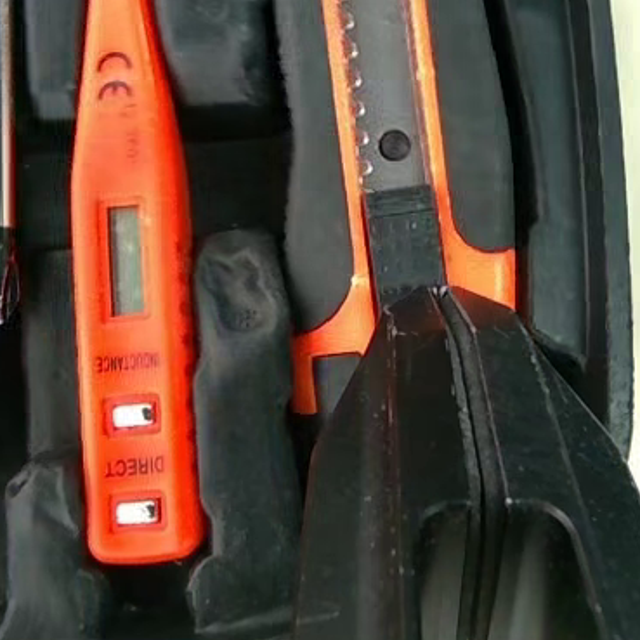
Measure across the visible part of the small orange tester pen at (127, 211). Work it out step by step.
Real span ≈ 1.7 cm
Edges: (72, 214), (188, 208)
Span in the image = √((188 - 72)² + (214 - 208)²) = 116 px
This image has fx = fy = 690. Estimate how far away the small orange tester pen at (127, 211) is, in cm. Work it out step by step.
Distance = focal length · real span / span in the image = 690 · 1.7 / 116 = 10.1 cm
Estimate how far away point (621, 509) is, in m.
0.06
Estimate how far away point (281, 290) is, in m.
0.11
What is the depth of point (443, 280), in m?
0.10
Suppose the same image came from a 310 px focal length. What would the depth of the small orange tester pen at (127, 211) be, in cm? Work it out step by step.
Distance = focal length · real span / span in the image = 310 · 1.7 / 116 = 4.5 cm
